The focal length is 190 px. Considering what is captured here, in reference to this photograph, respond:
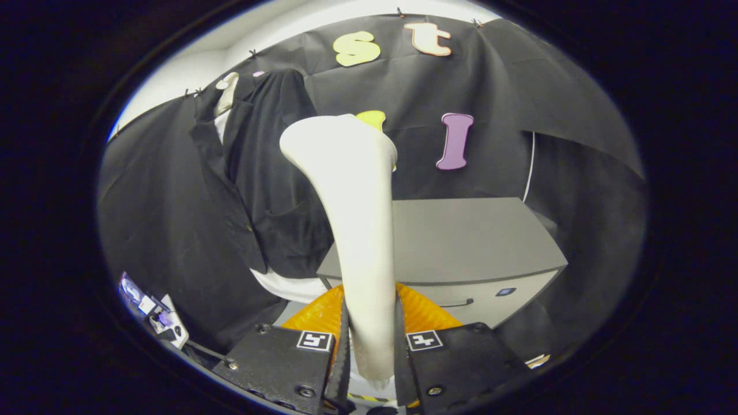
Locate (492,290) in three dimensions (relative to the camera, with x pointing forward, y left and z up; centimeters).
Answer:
(27.6, -23.2, -18.1)

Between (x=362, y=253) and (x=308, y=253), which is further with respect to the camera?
(x=308, y=253)

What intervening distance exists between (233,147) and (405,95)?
64.8 cm

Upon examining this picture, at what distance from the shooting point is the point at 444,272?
0.30 m

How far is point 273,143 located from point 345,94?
500 mm

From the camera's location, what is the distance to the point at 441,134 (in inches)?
27.51

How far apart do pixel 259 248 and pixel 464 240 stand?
517 millimetres

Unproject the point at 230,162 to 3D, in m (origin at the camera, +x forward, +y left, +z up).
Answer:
(0.331, 0.344, 0.132)

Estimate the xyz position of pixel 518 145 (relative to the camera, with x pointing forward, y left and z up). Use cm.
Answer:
(61.1, -66.9, 34.4)

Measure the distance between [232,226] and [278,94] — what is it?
1.394ft

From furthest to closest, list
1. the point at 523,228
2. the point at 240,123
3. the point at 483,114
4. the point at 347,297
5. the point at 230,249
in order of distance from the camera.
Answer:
the point at 230,249
the point at 483,114
the point at 523,228
the point at 240,123
the point at 347,297

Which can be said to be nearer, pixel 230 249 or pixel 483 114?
pixel 483 114

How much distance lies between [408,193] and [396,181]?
93 mm

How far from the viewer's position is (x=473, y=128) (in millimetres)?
674

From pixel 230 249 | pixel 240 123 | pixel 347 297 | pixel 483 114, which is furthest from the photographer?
pixel 230 249

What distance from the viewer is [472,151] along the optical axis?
736 millimetres

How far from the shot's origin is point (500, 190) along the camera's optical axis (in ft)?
2.53

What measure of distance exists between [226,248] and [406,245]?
3.532ft

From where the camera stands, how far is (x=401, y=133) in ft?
2.33

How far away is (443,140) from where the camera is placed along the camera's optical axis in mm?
714

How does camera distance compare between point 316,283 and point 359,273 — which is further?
point 316,283

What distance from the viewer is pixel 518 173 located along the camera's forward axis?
2.231 ft

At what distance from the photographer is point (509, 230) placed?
350 millimetres
